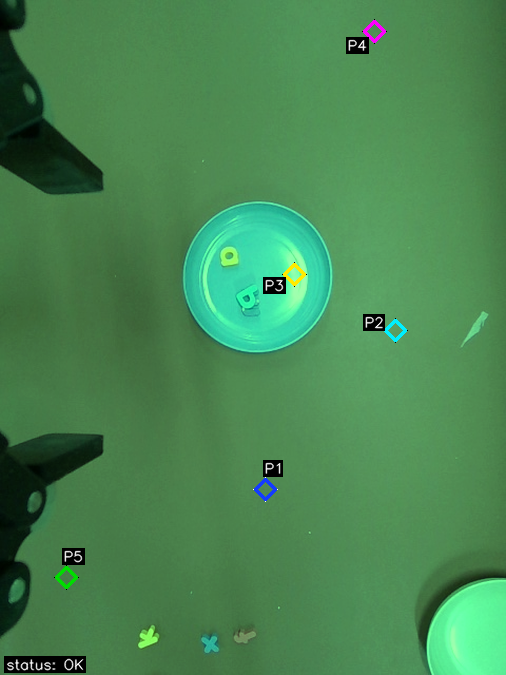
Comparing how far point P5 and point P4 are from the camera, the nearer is point P4.
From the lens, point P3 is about five hundred forty-eight millimetres away.
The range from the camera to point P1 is five hundred seventy-four millimetres.
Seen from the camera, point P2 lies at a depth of five hundred forty-five millimetres.
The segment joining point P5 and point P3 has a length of five hundred sixty-three millimetres.
